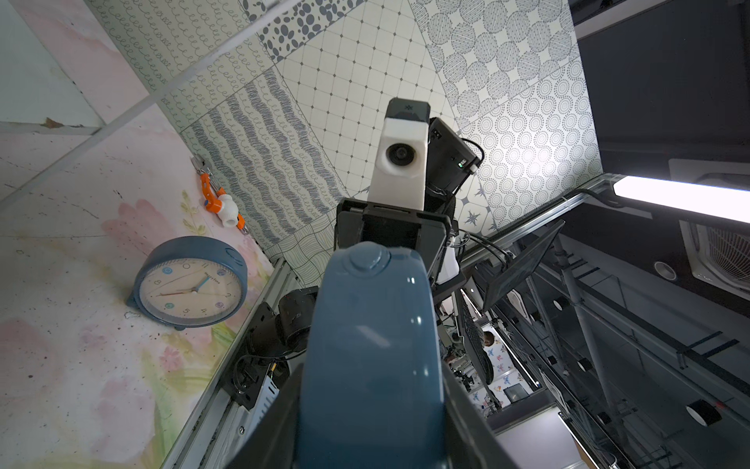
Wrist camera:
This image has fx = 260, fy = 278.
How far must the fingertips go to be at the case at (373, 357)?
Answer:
26 mm
